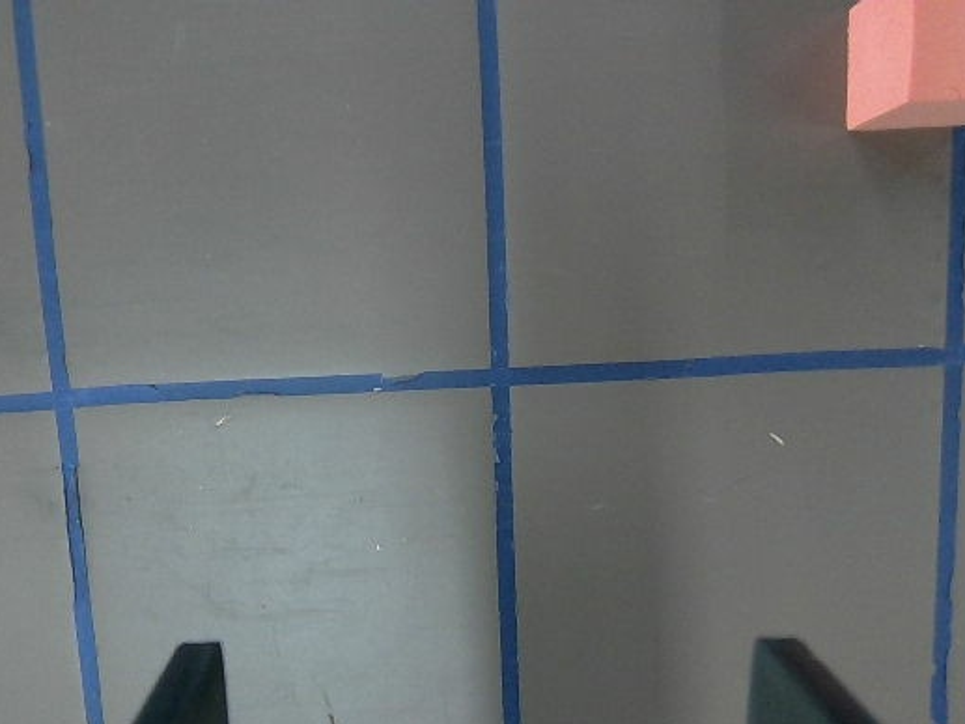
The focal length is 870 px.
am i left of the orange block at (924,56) Yes
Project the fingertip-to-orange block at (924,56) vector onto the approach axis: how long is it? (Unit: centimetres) 27.0 cm
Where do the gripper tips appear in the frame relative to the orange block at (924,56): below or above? Below
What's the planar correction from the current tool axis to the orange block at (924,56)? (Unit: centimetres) Right by 20.5 cm, then up by 16.0 cm
